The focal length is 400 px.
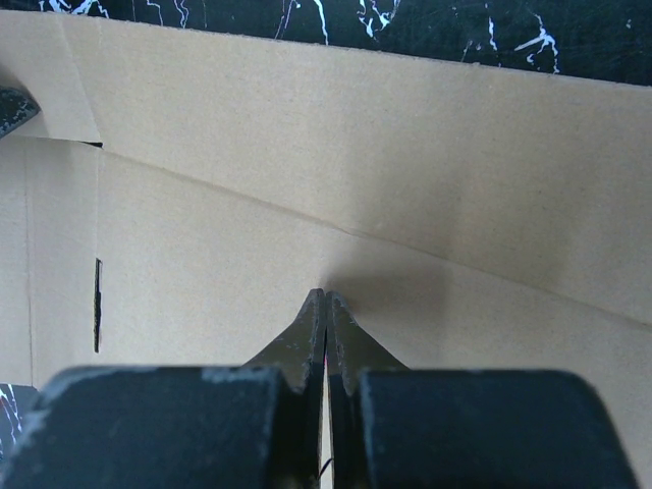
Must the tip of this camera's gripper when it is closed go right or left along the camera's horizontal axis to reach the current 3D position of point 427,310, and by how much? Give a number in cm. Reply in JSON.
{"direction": "right", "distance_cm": 3.5}

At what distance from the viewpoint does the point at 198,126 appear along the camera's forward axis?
0.161 m

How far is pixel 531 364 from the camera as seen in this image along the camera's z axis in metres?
0.123

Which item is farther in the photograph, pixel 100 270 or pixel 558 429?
pixel 100 270

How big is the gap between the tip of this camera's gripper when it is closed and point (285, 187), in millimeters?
45

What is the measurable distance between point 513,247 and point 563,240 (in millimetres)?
13

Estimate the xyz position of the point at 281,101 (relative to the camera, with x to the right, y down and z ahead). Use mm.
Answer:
(-17, -52, 141)

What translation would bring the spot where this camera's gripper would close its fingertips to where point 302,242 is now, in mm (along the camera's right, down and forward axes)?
(-9, -22, 4)

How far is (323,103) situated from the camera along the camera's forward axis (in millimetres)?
135

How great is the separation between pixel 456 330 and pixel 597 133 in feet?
0.229

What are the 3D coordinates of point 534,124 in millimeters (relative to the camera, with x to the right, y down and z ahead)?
(56, -34, 108)

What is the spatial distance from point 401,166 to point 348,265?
0.132 ft

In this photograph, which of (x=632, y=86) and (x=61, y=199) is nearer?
(x=632, y=86)

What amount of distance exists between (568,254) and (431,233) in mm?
39

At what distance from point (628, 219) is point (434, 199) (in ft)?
0.167

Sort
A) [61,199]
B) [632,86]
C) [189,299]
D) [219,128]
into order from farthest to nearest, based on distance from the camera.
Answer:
1. [61,199]
2. [189,299]
3. [219,128]
4. [632,86]

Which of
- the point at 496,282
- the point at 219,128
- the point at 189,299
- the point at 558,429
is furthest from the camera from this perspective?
the point at 189,299

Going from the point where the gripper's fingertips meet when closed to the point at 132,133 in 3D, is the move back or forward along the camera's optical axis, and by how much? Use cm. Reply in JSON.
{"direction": "forward", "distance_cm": 3.0}

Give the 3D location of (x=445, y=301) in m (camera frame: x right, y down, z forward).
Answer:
(0.038, 0.017, 0.132)

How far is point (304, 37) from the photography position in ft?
0.457

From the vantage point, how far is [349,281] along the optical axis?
147mm

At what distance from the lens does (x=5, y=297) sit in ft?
0.811

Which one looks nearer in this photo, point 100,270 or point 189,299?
point 189,299

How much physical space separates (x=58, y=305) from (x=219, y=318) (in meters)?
0.126

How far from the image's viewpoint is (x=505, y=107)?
0.362 feet

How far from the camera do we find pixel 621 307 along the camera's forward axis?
0.355 feet

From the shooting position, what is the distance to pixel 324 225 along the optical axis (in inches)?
5.79
